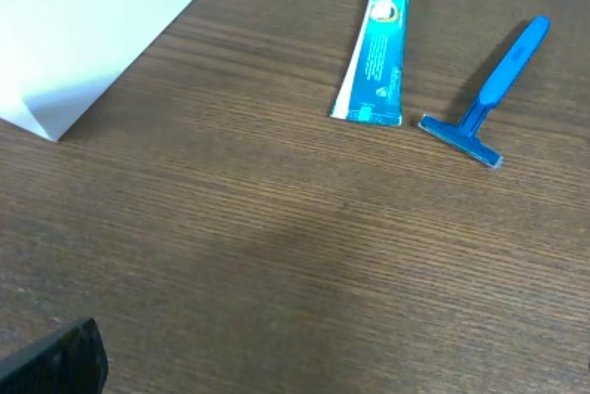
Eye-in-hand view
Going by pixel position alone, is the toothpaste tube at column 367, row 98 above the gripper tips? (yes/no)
Yes
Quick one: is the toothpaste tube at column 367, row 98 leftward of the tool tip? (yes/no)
No
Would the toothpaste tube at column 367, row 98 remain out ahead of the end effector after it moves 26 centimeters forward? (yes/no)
No
